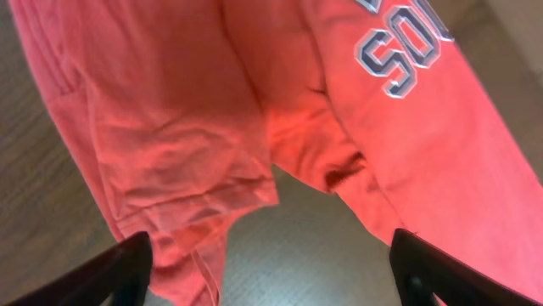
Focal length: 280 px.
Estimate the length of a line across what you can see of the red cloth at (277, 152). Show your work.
Physical span ≈ 34.3 cm
Edge pixels: (71, 152), (519, 152)
Apparent span = 519 − 71 = 448 px
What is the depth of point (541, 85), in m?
0.241
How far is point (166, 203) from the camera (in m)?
0.179
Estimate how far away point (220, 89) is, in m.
0.192
